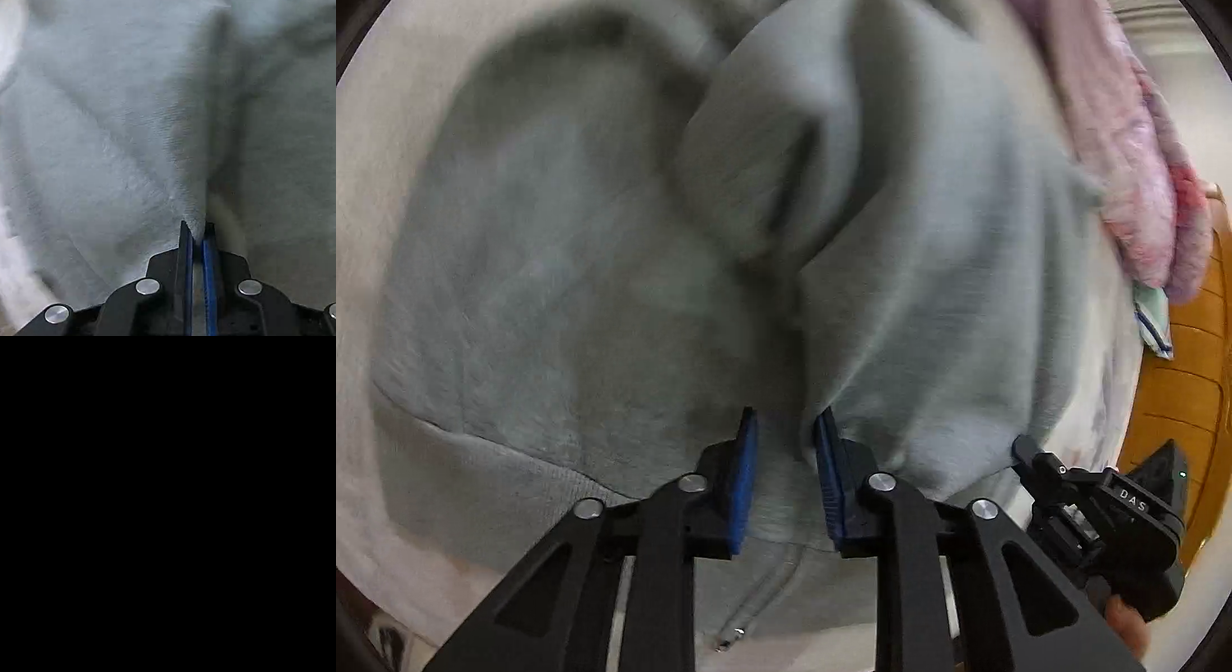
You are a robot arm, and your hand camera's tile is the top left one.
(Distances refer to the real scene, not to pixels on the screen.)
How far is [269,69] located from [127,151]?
0.092m

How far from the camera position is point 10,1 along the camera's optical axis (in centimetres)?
33.4

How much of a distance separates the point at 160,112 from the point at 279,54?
66 millimetres

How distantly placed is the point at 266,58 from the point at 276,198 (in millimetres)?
73

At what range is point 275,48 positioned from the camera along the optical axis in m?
0.128

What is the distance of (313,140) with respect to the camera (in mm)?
128

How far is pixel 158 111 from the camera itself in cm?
14.0

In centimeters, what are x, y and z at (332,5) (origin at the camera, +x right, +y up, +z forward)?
(7.4, 7.5, 10.3)

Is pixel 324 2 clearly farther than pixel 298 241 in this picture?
No

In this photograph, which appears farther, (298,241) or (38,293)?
(38,293)

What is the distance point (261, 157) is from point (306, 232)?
47mm

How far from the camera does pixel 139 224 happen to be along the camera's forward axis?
0.576 feet

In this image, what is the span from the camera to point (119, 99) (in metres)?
0.166

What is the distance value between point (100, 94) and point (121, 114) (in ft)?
0.092

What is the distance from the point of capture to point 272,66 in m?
0.133

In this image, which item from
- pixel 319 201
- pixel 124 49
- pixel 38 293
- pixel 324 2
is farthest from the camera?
pixel 38 293

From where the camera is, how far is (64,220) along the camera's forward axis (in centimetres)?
24.2

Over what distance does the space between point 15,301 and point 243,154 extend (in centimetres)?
71.2

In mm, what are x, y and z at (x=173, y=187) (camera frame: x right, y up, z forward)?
(2, -9, 137)

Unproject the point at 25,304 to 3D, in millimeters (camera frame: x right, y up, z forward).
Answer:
(-325, -305, 548)

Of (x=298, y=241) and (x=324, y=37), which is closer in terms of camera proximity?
(x=324, y=37)

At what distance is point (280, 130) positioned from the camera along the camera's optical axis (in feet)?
0.454

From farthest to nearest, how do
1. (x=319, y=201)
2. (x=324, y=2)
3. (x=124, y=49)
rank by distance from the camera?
(x=124, y=49), (x=319, y=201), (x=324, y=2)
